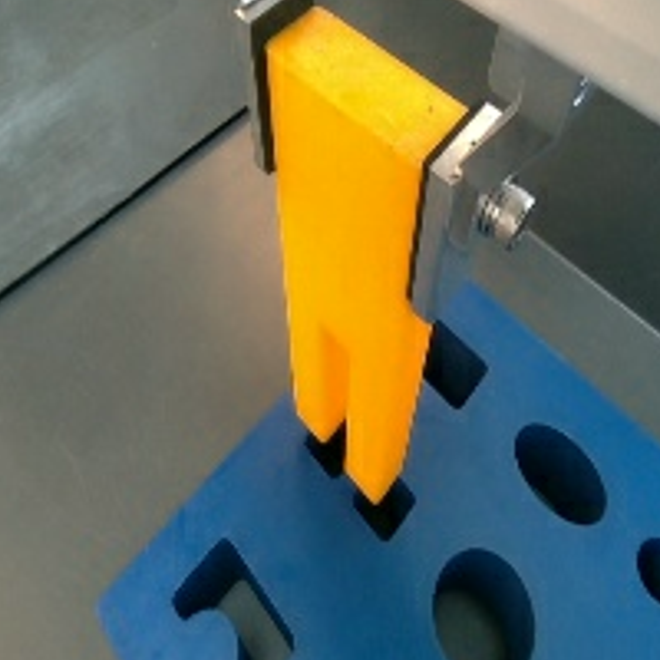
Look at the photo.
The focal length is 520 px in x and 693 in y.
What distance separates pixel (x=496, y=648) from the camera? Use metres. Its depth is about 0.254 metres.
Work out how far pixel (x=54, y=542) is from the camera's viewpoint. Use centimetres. About 28.5 centimetres from the camera.
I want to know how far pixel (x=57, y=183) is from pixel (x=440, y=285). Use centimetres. 35.1 centimetres or so.
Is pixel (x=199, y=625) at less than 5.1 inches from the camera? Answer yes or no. No
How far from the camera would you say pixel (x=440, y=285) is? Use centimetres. That's 12.2 centimetres.
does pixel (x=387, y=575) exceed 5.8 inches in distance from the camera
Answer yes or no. Yes
